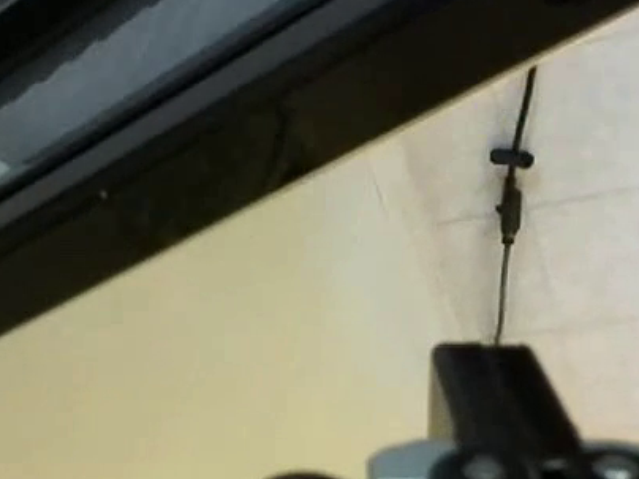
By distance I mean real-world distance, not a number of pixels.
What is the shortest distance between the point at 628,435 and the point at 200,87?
1808mm

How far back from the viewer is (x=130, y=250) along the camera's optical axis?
314 millimetres

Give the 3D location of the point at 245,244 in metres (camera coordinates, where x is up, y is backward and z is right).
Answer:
(-0.005, -1.062, -0.068)

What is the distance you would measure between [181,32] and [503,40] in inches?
7.19

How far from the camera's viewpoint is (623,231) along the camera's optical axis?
1.695m

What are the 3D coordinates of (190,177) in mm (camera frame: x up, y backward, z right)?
(16, -295, -33)

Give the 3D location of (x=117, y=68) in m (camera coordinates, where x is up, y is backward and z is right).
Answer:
(0.064, -0.437, -0.076)

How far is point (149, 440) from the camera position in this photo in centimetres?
78.7

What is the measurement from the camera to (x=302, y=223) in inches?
48.85

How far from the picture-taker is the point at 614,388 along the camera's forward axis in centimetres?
190.6

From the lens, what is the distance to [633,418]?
194.3cm

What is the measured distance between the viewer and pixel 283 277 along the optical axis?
3.744ft

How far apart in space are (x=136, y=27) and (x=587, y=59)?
1.131m

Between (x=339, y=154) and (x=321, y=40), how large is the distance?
0.030 meters

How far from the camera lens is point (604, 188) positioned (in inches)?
64.81

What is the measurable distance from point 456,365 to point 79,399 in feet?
1.918

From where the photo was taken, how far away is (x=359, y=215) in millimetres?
1482
